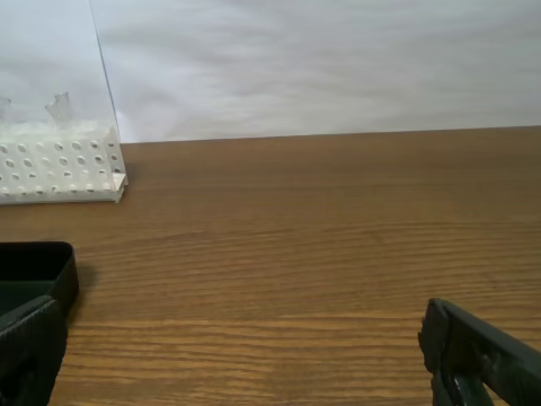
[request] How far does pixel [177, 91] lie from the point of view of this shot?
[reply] approximately 22.8 in
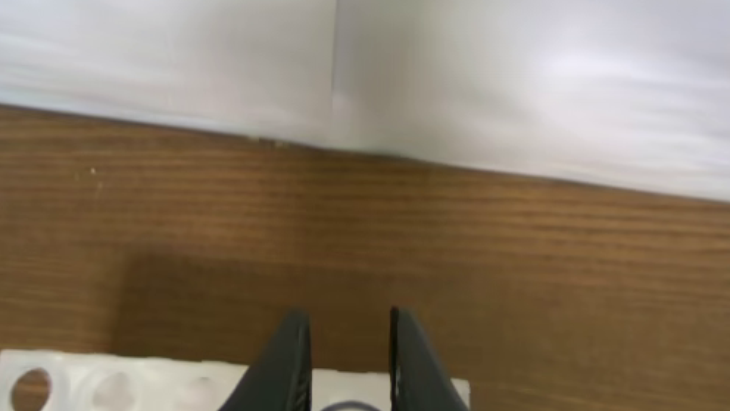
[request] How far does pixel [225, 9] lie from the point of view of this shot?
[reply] approximately 8.6 in
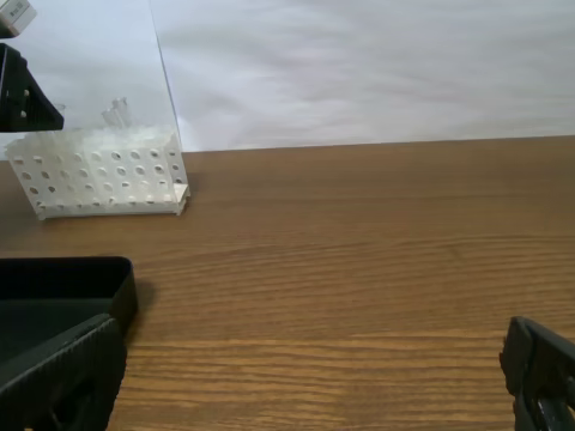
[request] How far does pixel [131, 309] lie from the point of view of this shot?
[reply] approximately 13.1 in
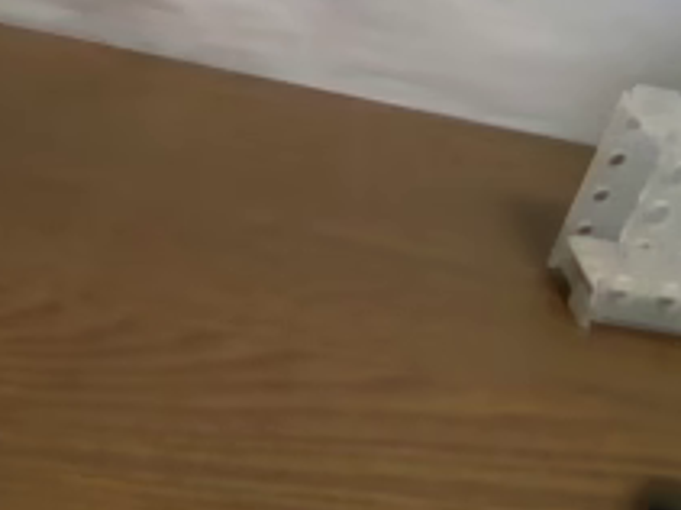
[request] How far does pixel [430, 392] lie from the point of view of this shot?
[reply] approximately 16.8 in
